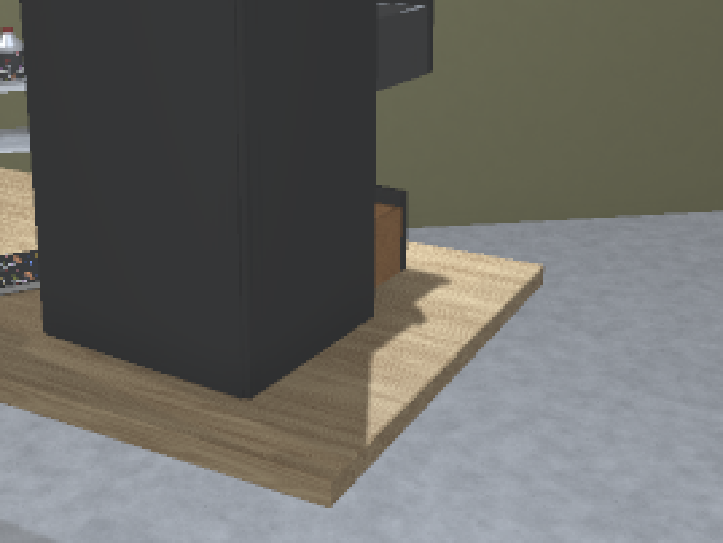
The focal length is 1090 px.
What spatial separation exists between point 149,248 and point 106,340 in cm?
14.5

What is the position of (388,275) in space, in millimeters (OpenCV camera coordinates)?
(35, 5, 1451)

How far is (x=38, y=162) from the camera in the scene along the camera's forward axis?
1.230 m

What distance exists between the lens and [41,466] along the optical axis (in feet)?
8.219

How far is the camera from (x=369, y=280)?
4.436 ft

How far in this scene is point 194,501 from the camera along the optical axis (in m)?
2.393

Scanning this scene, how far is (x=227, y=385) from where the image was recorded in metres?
1.179

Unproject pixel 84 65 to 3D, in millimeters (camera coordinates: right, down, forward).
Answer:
(-298, -220, 1147)

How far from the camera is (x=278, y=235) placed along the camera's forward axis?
45.47 inches

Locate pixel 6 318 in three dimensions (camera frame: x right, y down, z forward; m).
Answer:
(-0.442, 0.059, 1.355)

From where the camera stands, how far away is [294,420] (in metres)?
1.134

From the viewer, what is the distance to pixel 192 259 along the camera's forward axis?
3.773 ft

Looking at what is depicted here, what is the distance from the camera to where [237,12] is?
1026mm
